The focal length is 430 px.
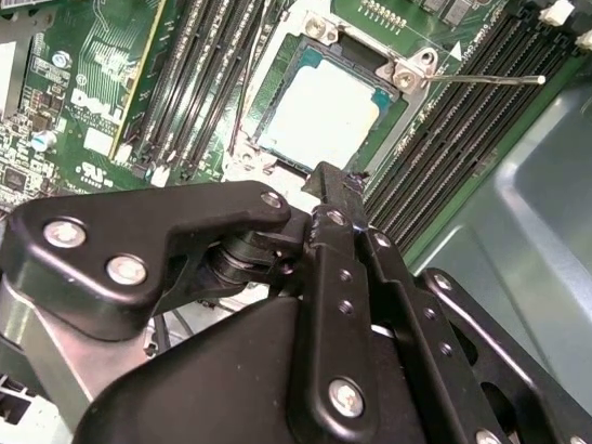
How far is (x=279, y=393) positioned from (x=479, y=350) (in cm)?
6.0

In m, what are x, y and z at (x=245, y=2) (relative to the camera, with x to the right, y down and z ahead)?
(-0.022, -0.094, 0.182)

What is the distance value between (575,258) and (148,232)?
152 millimetres

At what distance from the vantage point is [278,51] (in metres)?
0.192

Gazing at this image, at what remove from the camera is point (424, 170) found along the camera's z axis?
21.7cm

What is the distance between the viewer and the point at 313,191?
15.2 cm

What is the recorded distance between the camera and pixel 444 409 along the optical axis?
71 mm

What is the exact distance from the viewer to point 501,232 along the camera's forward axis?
196 millimetres

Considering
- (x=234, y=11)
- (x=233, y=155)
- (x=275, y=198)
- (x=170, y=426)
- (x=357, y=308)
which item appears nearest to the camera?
(x=170, y=426)

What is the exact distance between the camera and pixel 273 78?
199 millimetres

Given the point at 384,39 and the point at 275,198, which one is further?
the point at 384,39

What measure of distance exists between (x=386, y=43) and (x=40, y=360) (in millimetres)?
177

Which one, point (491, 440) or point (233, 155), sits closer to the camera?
point (491, 440)

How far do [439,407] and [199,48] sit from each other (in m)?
0.176

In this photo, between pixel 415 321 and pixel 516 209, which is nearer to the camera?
pixel 415 321

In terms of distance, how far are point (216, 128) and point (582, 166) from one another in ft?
0.539

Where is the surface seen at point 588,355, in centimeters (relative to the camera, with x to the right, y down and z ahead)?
(9.2, 4.2, 13.3)

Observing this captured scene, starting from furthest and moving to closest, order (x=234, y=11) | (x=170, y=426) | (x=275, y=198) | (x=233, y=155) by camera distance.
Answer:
(x=233, y=155) → (x=234, y=11) → (x=275, y=198) → (x=170, y=426)

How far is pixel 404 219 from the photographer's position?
233 millimetres

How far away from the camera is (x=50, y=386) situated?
0.219ft

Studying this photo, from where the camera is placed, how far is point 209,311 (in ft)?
0.972

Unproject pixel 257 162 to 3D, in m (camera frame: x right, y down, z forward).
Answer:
(-0.020, -0.030, 0.217)
